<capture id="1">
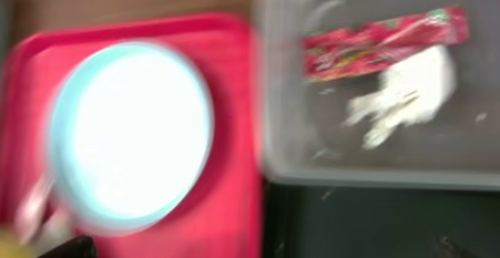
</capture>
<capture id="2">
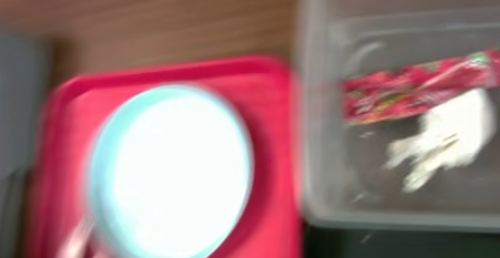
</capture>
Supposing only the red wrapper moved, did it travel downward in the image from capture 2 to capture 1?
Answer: No
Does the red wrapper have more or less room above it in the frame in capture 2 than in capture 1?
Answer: More
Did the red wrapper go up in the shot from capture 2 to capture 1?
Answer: Yes
